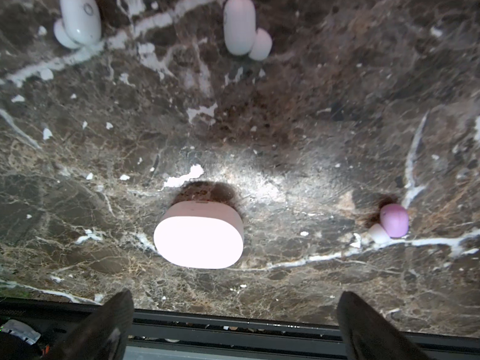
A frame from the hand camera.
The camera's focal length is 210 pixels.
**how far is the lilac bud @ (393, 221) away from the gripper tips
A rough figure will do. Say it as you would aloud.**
Eleven centimetres.

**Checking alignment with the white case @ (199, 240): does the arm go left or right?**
Left.

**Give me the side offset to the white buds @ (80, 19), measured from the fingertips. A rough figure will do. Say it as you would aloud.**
Left: seven centimetres.

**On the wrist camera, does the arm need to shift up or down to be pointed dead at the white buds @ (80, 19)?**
Up.

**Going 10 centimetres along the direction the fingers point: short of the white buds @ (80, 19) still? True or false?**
False.

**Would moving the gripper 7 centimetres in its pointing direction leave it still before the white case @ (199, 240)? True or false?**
False.

